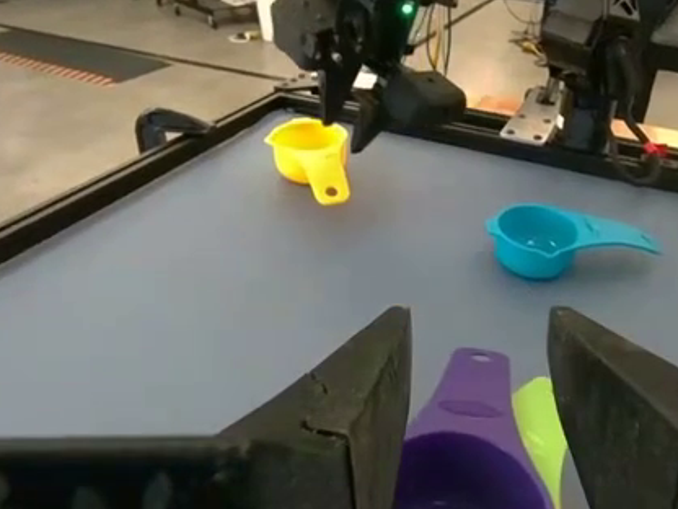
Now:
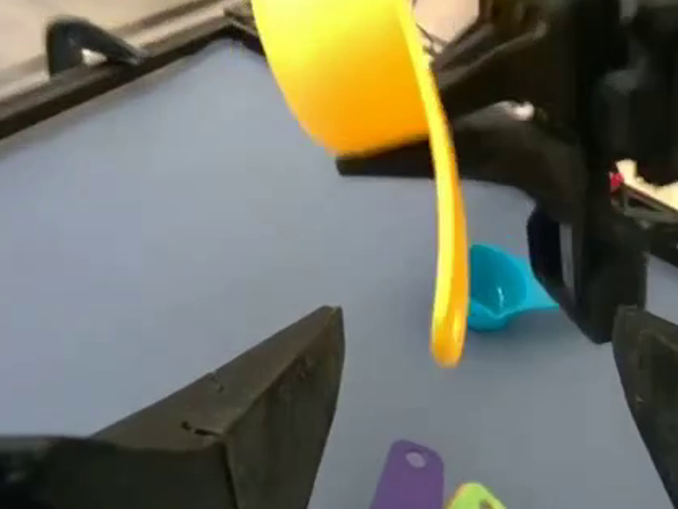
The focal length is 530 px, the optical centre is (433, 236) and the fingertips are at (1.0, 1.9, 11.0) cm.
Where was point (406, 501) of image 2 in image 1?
[473, 387]
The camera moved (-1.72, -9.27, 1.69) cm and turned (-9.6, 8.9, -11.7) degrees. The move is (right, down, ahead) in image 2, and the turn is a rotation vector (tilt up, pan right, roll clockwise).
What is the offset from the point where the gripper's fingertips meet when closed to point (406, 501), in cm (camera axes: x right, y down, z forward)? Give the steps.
Same point in image 1: (473, 387)
Lens distortion: small
With the camera's turn undone = (473, 387) rotated by (9.6, -8.9, 11.7) degrees = (369, 292)
Parallax in y = 292 - 501 = -209 px
Pixels from centre = 292 - 236 = 56 px
Depth = (focal length * move down - pixels from centre * move ahead) / parallax = (530 * (-9.27) - 56 * 1.69) / (-209) = (-4913.1 - 94.64) / (-209) = -5007.74 / (-209) = 24.0 cm
Right of the camera = (x - centre x) * depth / focal length = (406 - 433) * 24.0 / 530 = -1.2 cm
Down from the camera = (y - centre y) * depth / focal length = (501 - 236) * 24.0 / 530 = 12.0 cm
Offset = (right, down, depth) - fingertips = (-1.2, 12.0, 24.0) - (1.0, 1.9, 11.0) = (-2.2, 10.1, 13.0) cm
Would the fingertips close on that exact spot? no
